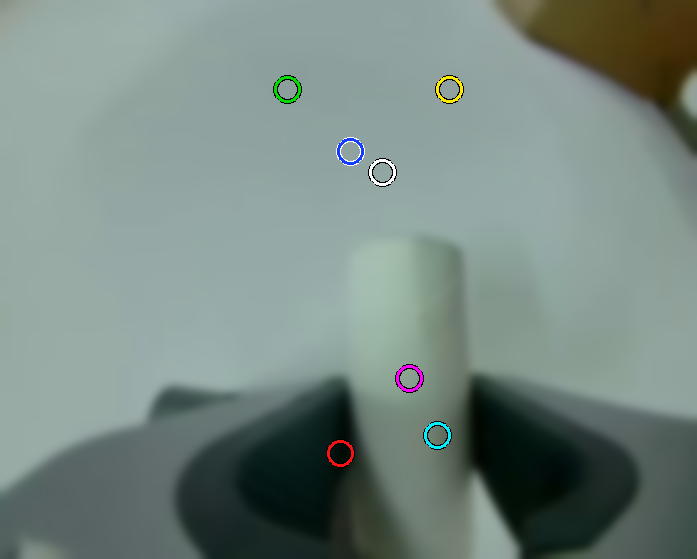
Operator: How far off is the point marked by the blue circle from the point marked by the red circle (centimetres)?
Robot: 17
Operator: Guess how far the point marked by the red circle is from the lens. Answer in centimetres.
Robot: 10
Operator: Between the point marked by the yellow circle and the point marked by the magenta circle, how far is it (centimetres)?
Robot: 26
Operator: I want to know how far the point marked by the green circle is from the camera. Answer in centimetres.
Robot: 20
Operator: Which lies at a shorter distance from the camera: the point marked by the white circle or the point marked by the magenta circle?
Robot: point marked by the magenta circle
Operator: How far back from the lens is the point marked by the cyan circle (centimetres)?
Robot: 9
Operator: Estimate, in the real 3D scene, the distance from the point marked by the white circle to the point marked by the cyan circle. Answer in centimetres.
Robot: 16
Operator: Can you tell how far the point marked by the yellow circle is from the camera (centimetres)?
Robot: 23
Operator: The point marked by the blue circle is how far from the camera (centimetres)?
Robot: 19
